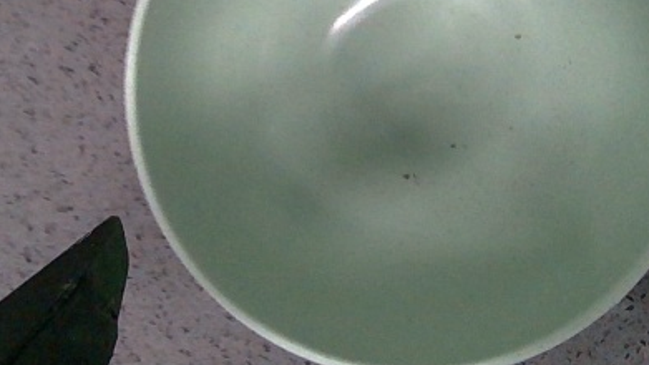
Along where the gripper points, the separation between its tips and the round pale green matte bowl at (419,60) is 9.6 cm.
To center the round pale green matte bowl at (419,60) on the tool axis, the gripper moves 1.8 cm right and 2.1 cm down.
